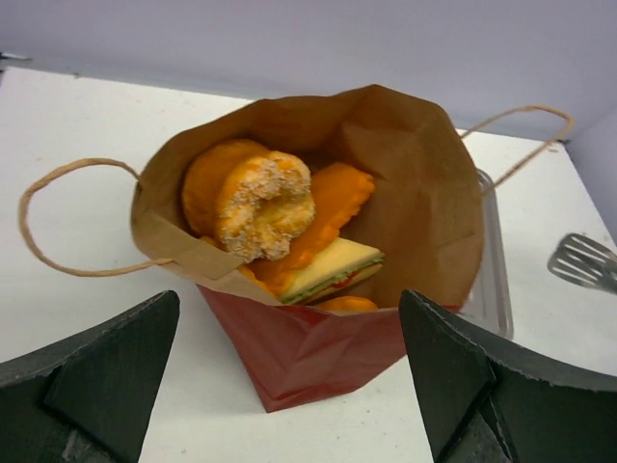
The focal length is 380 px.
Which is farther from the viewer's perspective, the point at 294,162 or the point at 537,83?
the point at 537,83

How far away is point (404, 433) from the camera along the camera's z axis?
0.467 meters

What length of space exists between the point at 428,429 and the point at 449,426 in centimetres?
1.9

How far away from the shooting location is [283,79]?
0.661 m

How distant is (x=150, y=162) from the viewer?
279mm

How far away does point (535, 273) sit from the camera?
0.662 meters

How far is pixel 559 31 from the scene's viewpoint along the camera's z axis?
63.5cm

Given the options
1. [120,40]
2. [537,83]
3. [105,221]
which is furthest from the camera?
[537,83]

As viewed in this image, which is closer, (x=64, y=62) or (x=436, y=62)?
(x=64, y=62)

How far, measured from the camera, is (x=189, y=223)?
0.379 m

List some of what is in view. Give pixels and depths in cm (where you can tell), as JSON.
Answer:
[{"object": "flat orange slab", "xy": [342, 193], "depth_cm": 45.1}, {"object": "round sugared bun", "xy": [260, 203]}, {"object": "triangular sandwich", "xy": [337, 265], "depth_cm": 44.8}, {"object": "cord handles", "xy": [521, 109]}]

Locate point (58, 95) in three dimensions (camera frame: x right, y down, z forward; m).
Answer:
(-0.378, -0.205, 0.547)

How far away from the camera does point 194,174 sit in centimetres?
35.4

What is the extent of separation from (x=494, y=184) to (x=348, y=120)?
425 millimetres

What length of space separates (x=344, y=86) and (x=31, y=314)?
58.6 cm

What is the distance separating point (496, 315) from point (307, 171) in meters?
0.414

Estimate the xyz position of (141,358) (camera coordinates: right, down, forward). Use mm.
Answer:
(-53, 38, 113)

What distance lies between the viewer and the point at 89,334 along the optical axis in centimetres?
9.9
